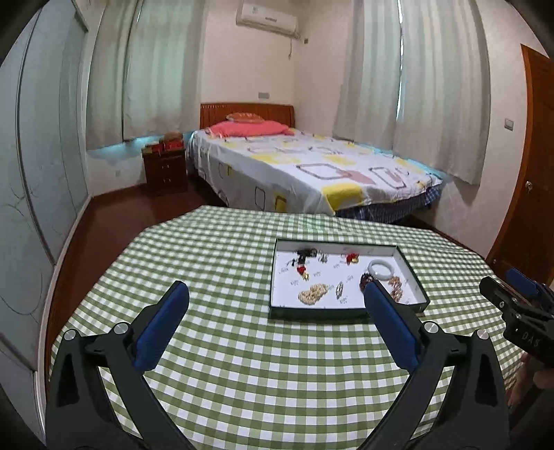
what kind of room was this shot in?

It was shot in a bedroom.

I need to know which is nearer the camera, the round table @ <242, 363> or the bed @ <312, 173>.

Looks like the round table.

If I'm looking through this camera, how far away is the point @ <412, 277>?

Roughly 0.416 m.

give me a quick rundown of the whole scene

A black gripper is reaching over a cloth-covered surface where a tray holds several small items. Behind it there's a bed with a patterned sheet, a nightstand and pale curtains. An air conditioner is mounted high on the wall.

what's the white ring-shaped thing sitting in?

The white ring is in the shallow tray with a pale inside and black sides.

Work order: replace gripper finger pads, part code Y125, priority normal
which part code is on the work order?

Y125

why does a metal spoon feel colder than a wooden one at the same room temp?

Metal conducts heat away from your hand faster than wood does.

